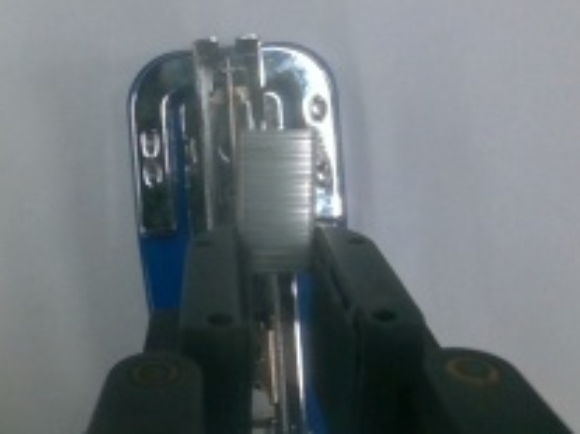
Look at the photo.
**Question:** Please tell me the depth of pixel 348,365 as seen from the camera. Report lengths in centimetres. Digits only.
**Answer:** 7.8

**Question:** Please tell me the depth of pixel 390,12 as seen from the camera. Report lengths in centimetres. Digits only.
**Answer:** 17.7

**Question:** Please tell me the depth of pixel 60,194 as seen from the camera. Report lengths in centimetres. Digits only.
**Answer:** 16.9

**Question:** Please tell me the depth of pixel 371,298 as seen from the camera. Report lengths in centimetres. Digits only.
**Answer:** 8.1

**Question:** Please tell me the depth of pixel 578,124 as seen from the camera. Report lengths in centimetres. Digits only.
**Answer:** 18.0

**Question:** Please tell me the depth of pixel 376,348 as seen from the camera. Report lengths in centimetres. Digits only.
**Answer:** 7.5

